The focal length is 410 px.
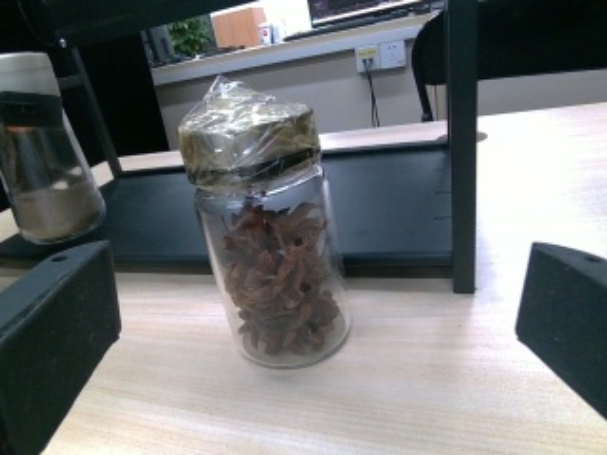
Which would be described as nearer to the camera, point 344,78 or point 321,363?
point 321,363

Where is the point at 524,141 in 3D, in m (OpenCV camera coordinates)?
(0.251, -0.098, 0.482)

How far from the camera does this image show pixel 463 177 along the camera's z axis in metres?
0.215

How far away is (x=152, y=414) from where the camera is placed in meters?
0.198

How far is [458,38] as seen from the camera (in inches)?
7.32

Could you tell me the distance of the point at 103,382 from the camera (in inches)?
8.82

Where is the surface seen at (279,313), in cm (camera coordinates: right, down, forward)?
(-1.2, 4.2, 20.1)

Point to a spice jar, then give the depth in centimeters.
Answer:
(274,236), 18.6 centimeters

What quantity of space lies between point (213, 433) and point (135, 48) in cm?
171.6

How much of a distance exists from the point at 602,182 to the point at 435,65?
2.716 feet

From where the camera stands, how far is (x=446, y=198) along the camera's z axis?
13.47 inches

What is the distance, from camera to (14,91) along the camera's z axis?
0.294m

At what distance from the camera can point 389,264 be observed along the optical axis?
0.867ft

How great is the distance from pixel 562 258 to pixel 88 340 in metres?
0.095

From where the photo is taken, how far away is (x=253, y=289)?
0.196m

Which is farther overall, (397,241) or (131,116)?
(131,116)
